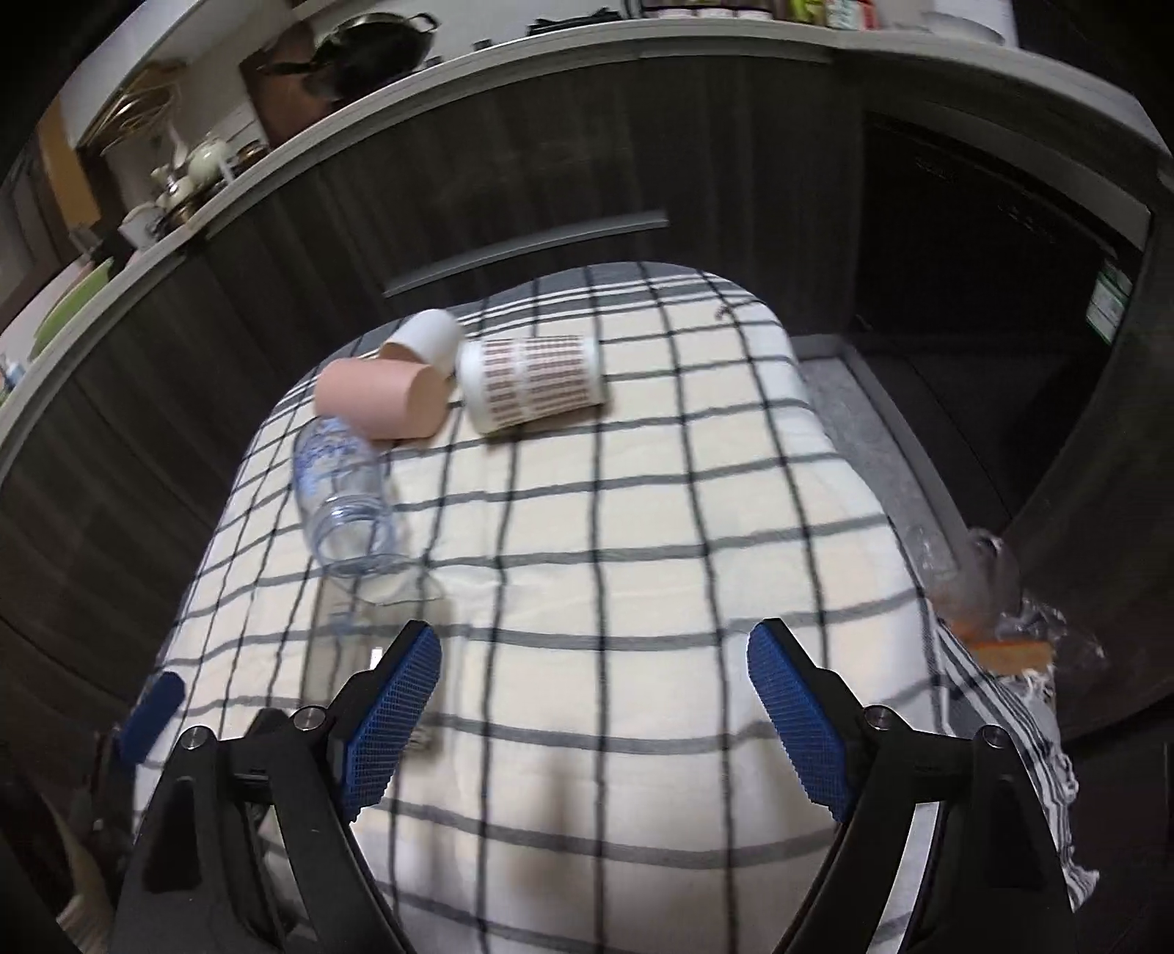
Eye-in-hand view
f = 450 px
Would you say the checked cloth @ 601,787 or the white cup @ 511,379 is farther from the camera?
The white cup
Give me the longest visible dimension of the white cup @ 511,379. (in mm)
94 millimetres
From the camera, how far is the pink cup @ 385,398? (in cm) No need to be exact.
31 centimetres
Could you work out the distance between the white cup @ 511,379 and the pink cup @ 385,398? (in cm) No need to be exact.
11 centimetres
